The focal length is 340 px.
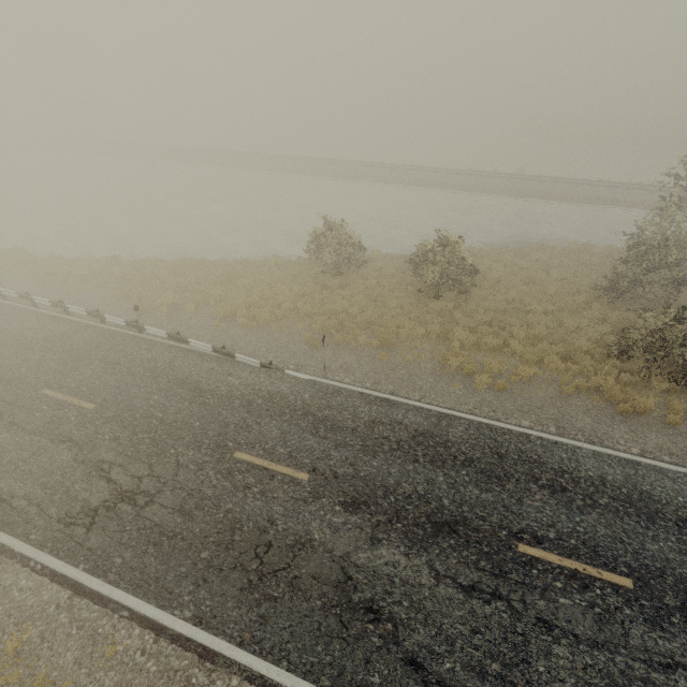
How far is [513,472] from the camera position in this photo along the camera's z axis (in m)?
9.24

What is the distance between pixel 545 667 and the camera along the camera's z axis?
6238mm

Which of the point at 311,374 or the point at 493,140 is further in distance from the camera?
the point at 493,140

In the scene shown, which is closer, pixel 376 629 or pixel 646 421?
pixel 376 629

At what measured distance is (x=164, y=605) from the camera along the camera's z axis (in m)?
7.00

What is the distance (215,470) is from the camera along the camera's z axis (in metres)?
9.23

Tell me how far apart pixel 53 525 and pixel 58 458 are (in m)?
2.00

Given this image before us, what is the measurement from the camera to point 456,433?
405 inches

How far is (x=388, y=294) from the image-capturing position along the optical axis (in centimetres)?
1688

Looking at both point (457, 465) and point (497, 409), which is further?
point (497, 409)

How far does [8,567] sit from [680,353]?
63.8 feet

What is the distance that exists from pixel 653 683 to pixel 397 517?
16.5 feet

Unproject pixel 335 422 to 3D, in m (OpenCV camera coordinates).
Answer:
(-0.25, 2.42, 10.54)

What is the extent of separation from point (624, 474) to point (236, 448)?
34.8 feet

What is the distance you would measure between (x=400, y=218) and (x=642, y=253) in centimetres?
1577

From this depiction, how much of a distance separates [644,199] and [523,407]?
29.7 metres

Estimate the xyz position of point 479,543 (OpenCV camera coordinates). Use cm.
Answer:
(309, 456, 782)

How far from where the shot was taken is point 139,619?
22.6 ft

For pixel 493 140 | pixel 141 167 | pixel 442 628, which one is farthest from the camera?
pixel 493 140

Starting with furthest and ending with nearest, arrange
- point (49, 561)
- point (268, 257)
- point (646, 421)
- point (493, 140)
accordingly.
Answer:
point (493, 140) > point (268, 257) > point (646, 421) > point (49, 561)
